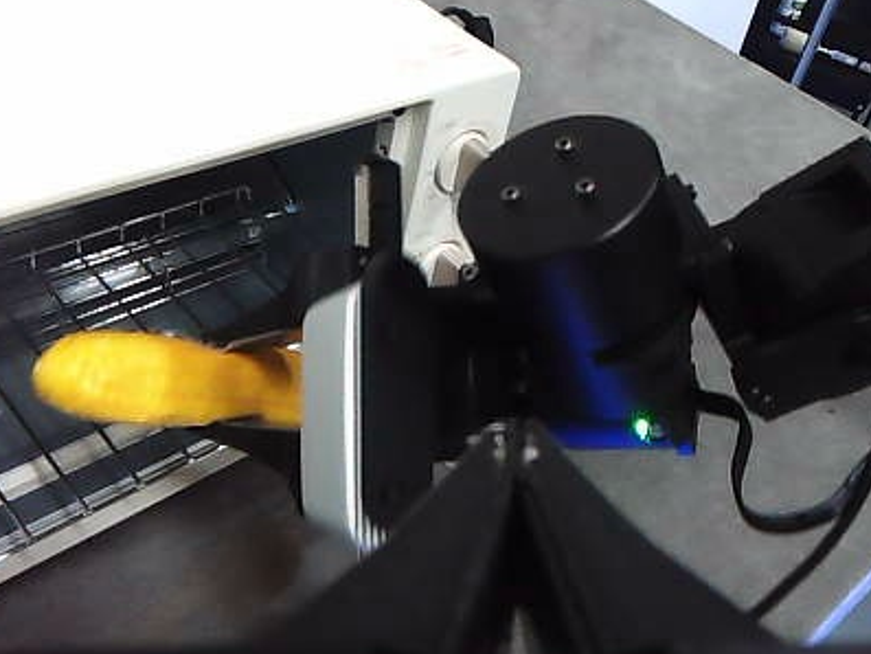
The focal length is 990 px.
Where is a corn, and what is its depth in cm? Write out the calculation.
Location: (145, 382)
Edge pixels: (166, 334), (166, 426)
Size in the image = 426 - 334 = 92 px
Physical size ≈ 2.8 cm
Depth = focal length * physical size / size in the image = 990 * 2.8 / 92 = 30.1 cm
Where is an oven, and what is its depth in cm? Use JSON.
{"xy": [80, 12], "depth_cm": 46.2}
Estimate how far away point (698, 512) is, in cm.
57.6
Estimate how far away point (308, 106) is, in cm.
43.4
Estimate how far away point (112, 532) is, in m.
0.483
